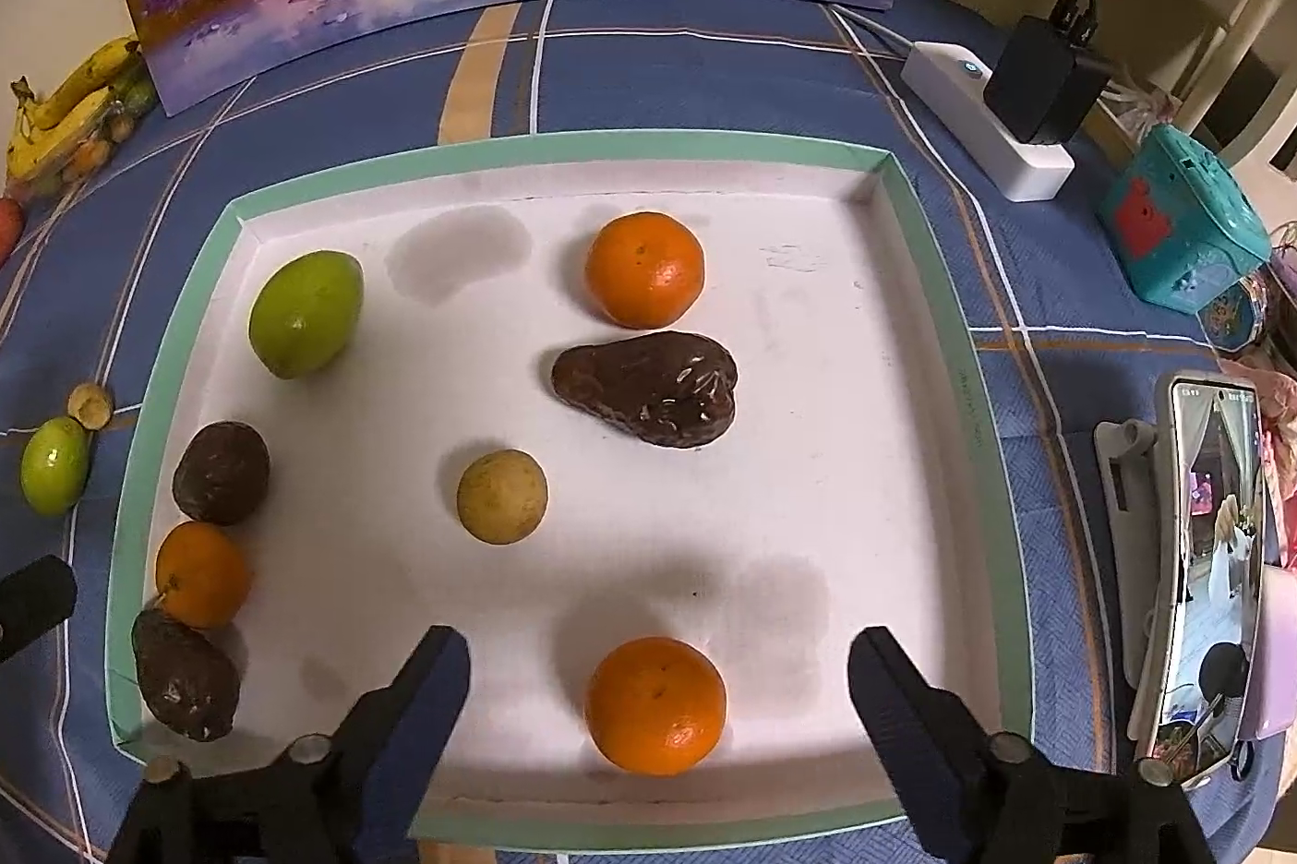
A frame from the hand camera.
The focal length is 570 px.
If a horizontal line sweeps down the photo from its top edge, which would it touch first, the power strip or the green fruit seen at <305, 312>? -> the power strip
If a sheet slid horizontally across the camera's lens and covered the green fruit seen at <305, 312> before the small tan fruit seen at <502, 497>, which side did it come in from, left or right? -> left
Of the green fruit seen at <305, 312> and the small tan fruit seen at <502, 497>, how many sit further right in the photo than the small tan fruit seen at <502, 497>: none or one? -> none
